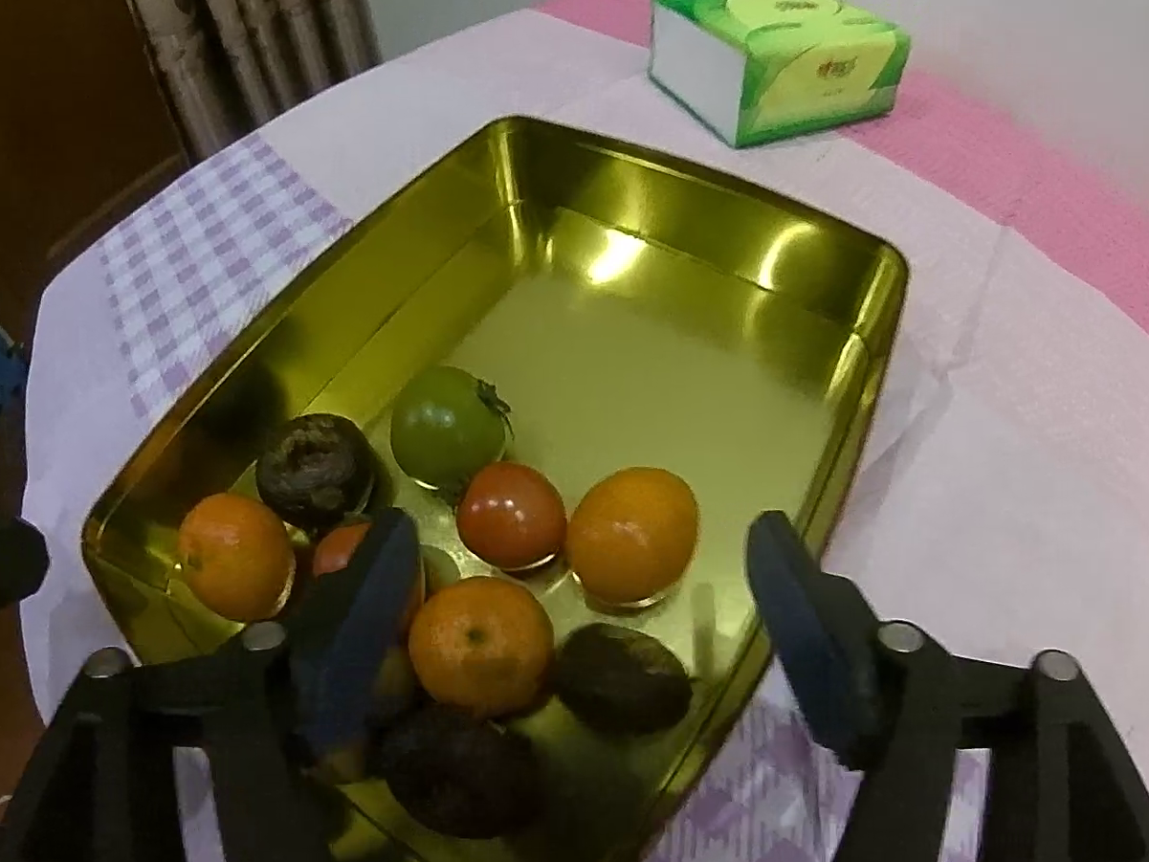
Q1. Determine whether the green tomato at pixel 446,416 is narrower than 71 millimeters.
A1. yep

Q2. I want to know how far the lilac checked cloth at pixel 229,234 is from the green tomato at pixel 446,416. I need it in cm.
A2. 21.1 centimeters

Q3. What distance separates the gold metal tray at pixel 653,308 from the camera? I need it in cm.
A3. 22.6 centimeters

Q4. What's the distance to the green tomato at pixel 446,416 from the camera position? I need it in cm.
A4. 16.7 centimeters

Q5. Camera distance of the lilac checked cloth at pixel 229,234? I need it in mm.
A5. 280 millimeters

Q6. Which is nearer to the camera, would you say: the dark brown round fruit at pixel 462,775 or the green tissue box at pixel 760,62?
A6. the dark brown round fruit

